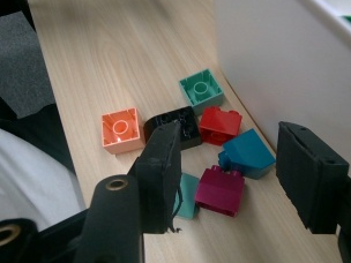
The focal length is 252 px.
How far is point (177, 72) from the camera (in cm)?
26.6
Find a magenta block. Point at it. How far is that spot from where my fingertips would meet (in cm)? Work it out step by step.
Where the fingertips would meet: at (227, 139), depth ≈ 11.2 cm
Magenta block: at (221, 190), depth ≈ 17.7 cm
Forward = object depth - fingertip depth = 17.7 - 11.2 = 6.5 cm
Right of the fingertips ≈ 0.1 cm
Down from the fingertips ≈ 4.0 cm
Straight-line distance = sqrt(forward^2 + right^2 + down^2) = sqrt(6.5^2 + 0.1^2 + 4.0^2) = 7.6 cm
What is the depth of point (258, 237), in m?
0.191
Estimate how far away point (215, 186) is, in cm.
17.9
